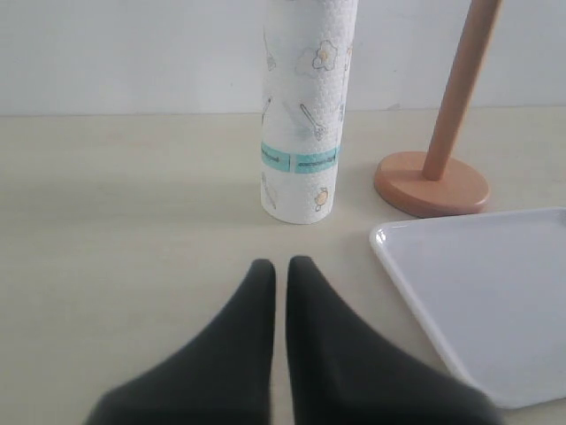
> What's the range from the camera to the spot at pixel (x=491, y=155)?
I'd say 23.8 inches.
> What distance is there between the spot at pixel (x=181, y=121) and the spot at pixel (x=85, y=143)?
Approximately 5.4 inches.
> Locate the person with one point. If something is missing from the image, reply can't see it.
can't see it
> Which is the more faraway one, the spot at pixel (x=283, y=365) or the printed roll? If something is missing from the image, reply can't see it.
The more distant is the printed roll.
